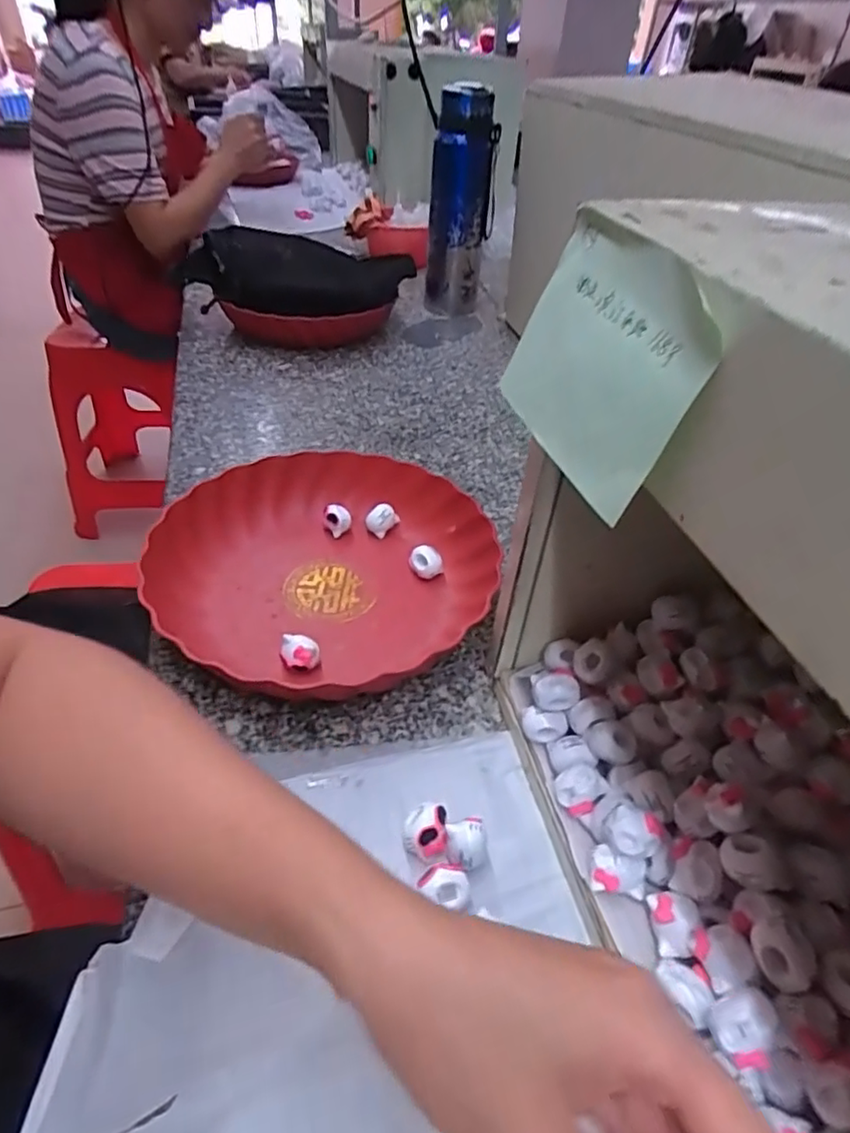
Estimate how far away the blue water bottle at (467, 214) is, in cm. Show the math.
Endpoints: (472, 83), (451, 316)
True span ≈ 33.3 cm
Apparent span = sqrt((472 - 451)^2 + (316 - 83)^2) = 234 px
Focal length ≈ 610 px
Depth = focal length * true span / apparent span = 610 * 33.3 / 234 = 86.8 cm
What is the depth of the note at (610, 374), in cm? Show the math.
Endpoints: (676, 254), (547, 456)
True span ≈ 8.3 cm
Apparent span = sqrt((676 - 547)^2 + (456 - 254)^2) = 240 px
Depth = focal length * true span / apparent span = 610 * 8.3 / 240 = 21.1 cm
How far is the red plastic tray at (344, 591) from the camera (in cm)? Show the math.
Endpoints: (139, 575), (500, 575)
True span ≈ 26.3 cm
Apparent span = 500 - 139 = 361 px
Depth = focal length * true span / apparent span = 610 * 26.3 / 361 = 44.4 cm
